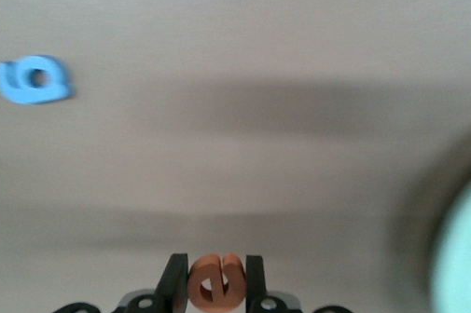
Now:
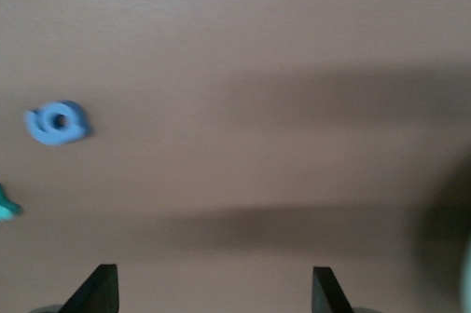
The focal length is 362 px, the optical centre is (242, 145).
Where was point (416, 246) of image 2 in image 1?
[390, 233]
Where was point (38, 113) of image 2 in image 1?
[12, 65]
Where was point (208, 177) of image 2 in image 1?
[199, 154]
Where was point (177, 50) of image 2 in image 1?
[184, 16]
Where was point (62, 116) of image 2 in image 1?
[41, 72]
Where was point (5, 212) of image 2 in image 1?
out of view
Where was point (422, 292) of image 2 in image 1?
[390, 277]
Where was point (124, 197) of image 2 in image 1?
[102, 171]
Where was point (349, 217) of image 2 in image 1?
[334, 203]
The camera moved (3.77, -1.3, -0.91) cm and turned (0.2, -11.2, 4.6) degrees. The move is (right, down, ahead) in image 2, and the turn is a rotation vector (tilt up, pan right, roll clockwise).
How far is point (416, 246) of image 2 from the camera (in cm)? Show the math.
In image 1: (390, 233)
Lens distortion: small
Corrected for the turn = (390, 233) rotated by (-0.2, 11.2, -4.6) degrees = (489, 228)
Disparity in x = 489 - 416 = 73 px
Pixels from centre = 489 - 242 = 247 px
Depth = (focal length × move right - pixels from centre × move ahead) / disparity = (362 × 3.77 - 247 × (-0.91)) / 73 = (1364.74 - (-224.77)) / 73 = 1589.51 / 73 = 21.8 cm
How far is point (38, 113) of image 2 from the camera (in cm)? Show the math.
In image 1: (12, 65)
Lens distortion: small
Corrected for the turn = (12, 65) rotated by (-0.2, 11.2, -4.6) degrees = (97, 88)
Disparity in x = 97 - 38 = 59 px
Pixels from centre = 97 - 242 = -145 px
Depth = (focal length × move right - pixels from centre × move ahead) / disparity = (362 × 3.77 - (-145) × (-0.91)) / 59 = (1364.74 - 131.95) / 59 = 1232.79 / 59 = 20.9 cm
